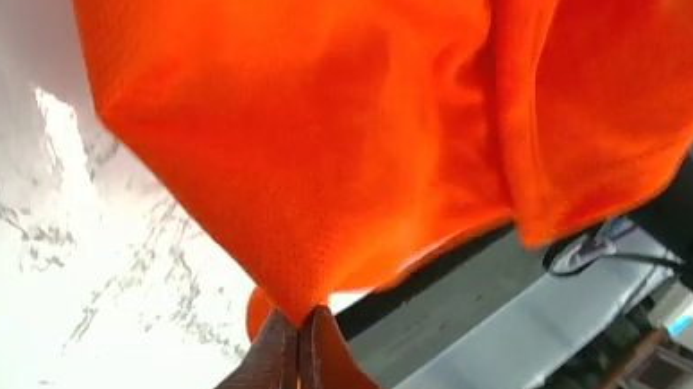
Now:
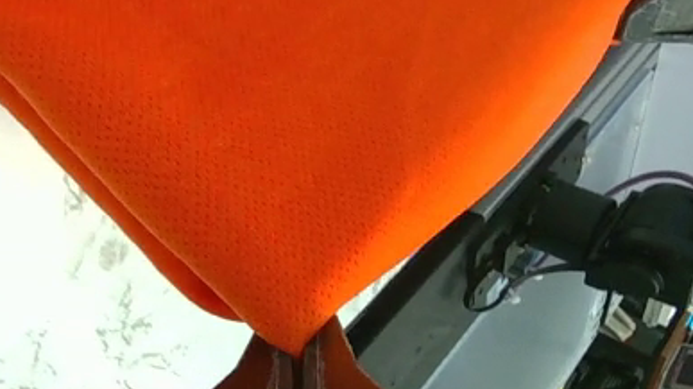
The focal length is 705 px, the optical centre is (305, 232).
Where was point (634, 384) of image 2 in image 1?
[594, 368]
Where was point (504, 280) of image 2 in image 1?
[582, 246]
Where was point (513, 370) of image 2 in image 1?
[536, 337]
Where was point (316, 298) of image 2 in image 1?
moved
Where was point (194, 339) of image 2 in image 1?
hidden
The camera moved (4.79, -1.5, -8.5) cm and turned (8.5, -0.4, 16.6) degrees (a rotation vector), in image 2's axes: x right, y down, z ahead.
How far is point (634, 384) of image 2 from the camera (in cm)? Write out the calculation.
Match in image 1: (594, 368)
Lens distortion: small
Without the rotation = (594, 368) rotated by (-8.5, 0.4, -16.6) degrees = (652, 386)
Parallax in x = 652 - 634 = 18 px
Pixels from centre = 652 - 305 = 347 px
Depth = (focal length * move right - pixels from centre * move ahead) / parallax = (705 * 4.79 - 347 * (-8.5)) / 18 = (3376.95 - (-2949.5)) / 18 = 6326.45 / 18 = 351.5 cm
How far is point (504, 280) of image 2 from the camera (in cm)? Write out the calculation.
Match in image 1: (582, 246)
Lens distortion: small
Without the rotation = (582, 246) rotated by (-8.5, 0.4, -16.6) degrees = (597, 269)
Parallax in x = 597 - 504 = 93 px
Pixels from centre = 597 - 305 = 292 px
Depth = (focal length * move right - pixels from centre * move ahead) / parallax = (705 * 4.79 - 292 * (-8.5)) / 93 = (3376.95 - (-2482)) / 93 = 5858.95 / 93 = 63.0 cm
